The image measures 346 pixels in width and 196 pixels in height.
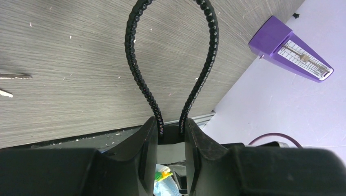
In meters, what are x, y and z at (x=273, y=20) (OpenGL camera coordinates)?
(0.270, 0.207, -0.467)

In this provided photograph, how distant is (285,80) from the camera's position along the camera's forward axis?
2.019 feet

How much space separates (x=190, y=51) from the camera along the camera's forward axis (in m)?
0.346

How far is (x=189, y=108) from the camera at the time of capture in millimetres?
134

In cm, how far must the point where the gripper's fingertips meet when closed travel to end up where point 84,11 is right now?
14.2

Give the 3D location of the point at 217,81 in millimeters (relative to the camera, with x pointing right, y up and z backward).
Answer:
(136, 52, -543)

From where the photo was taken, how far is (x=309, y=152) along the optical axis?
34 millimetres

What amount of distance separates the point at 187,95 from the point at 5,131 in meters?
0.361

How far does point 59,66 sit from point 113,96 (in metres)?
0.105

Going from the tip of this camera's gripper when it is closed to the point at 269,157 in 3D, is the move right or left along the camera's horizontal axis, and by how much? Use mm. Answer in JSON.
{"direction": "right", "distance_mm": 21}

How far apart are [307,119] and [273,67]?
207mm

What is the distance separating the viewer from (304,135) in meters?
0.590

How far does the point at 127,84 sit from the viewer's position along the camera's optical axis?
0.296 m

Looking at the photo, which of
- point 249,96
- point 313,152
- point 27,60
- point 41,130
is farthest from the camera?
point 249,96

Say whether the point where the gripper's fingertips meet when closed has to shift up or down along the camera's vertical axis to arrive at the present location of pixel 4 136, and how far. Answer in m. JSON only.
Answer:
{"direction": "down", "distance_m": 0.029}

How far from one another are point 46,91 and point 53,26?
83mm

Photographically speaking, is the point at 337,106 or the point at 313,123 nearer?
the point at 337,106

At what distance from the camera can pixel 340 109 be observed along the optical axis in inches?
21.05

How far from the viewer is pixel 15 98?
0.194 metres

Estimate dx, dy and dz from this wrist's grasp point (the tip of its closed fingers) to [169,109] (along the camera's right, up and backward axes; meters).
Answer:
(-0.005, -0.011, -0.317)

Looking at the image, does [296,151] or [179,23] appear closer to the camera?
[296,151]

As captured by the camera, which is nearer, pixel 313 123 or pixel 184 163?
pixel 184 163

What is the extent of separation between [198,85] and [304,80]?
2.056 feet

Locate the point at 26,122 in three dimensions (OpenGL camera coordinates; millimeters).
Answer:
(-188, -31, -224)

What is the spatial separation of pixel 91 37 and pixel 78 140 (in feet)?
0.652

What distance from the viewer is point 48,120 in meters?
0.244

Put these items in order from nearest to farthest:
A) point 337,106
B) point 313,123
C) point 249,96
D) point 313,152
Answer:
point 313,152
point 337,106
point 313,123
point 249,96
